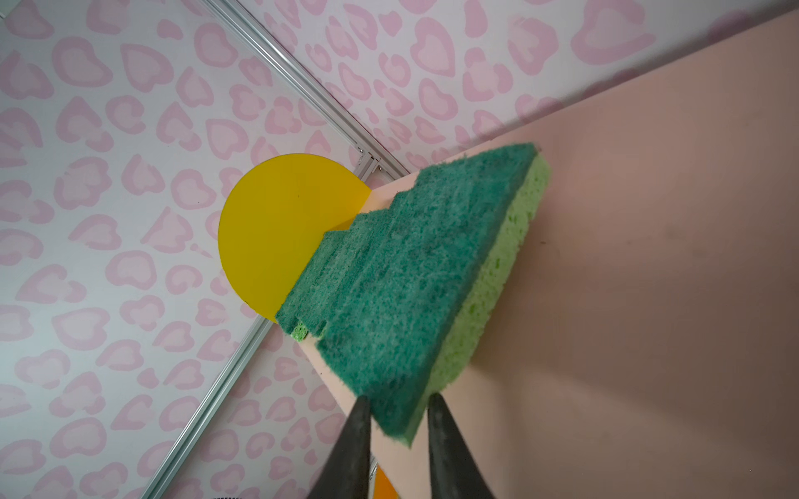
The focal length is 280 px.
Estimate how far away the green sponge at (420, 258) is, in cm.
11.7
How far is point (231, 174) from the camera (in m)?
0.56
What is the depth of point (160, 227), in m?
0.52
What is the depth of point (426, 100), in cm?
45.9
